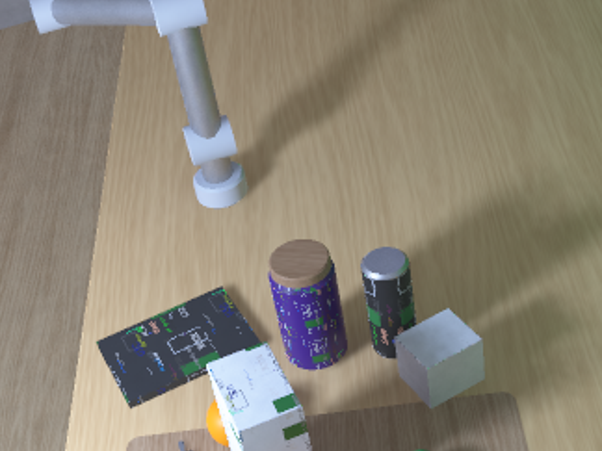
[request] Any idea how far the jar at (307, 303) is from the can at (387, 297) in m?
[reply] 0.1
[request] Is the jar at (307, 303) less than 0.52 m away from where the picture was taken? True or false?
[reply] False
[request] Which is farther away in this picture, the spot at pixel (216, 205) or the can at (387, 297)?
[reply] spot at pixel (216, 205)
